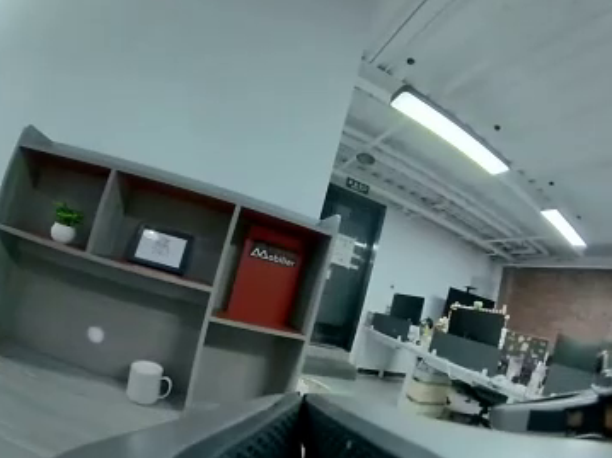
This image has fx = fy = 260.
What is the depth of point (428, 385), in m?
2.549
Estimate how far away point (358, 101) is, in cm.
213.9
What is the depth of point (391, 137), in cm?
256.7
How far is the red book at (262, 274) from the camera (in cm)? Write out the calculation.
Actual span ~ 18.3 cm
Endpoints: (236, 268), (300, 283)
Span in pixels = sqrt((300 - 236)**2 + (283 - 268)**2) = 66 px
Depth = focal length * actual span / span in pixels = 260 * 18.3 / 66 = 72.1 cm
